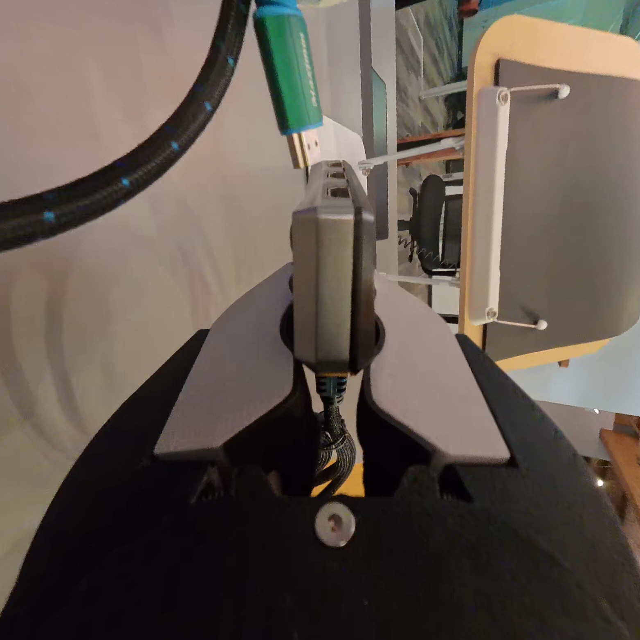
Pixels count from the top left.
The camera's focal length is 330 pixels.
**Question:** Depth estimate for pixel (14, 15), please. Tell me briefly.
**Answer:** Relative to the camera, pixel (14, 15) sits at a depth of 13.0 centimeters.

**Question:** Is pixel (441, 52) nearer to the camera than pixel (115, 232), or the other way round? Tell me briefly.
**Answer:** Comparing pixel (115, 232) and pixel (441, 52), the smaller distance from the camera belongs to pixel (115, 232).

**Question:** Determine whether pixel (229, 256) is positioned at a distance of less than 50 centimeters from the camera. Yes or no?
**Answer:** Yes

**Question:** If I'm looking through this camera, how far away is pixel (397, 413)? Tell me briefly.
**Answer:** In camera coordinates, pixel (397, 413) has a depth of 7.1 centimeters.

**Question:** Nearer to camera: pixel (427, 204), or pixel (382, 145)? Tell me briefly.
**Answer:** Out of pixel (427, 204) and pixel (382, 145), closest to the camera is pixel (382, 145).

